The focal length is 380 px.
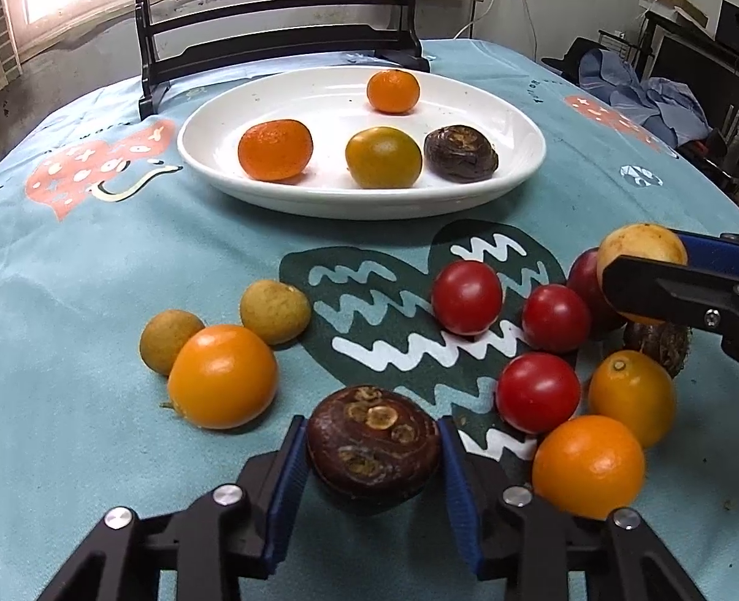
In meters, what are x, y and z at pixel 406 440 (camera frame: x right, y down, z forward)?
(0.010, 0.040, 0.101)

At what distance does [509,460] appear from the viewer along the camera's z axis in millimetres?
120

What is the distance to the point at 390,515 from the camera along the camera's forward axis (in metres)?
0.106

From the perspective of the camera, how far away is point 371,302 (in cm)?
15.7

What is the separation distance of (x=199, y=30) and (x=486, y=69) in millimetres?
814

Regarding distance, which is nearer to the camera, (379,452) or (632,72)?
(379,452)

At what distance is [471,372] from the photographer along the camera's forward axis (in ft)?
0.473

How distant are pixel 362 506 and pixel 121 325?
0.438 feet

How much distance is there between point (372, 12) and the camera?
88.0cm

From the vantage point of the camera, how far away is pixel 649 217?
0.233m

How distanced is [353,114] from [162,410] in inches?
10.81

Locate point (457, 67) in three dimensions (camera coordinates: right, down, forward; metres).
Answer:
(0.122, -0.330, 0.449)

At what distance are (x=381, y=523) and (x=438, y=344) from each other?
74mm

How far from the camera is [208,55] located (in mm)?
372

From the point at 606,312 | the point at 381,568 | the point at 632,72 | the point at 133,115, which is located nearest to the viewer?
the point at 381,568

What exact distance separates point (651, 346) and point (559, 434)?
0.225 feet

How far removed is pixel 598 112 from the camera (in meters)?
0.378

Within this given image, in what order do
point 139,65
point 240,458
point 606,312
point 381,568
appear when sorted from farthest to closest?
point 139,65
point 606,312
point 240,458
point 381,568

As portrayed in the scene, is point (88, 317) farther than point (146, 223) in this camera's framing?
No

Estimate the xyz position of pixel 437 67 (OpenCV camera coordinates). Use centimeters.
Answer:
(9.4, -32.9, 45.1)

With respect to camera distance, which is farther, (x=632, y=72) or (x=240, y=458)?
(x=632, y=72)

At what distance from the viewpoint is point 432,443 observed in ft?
0.341

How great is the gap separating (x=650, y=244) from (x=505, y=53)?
651mm
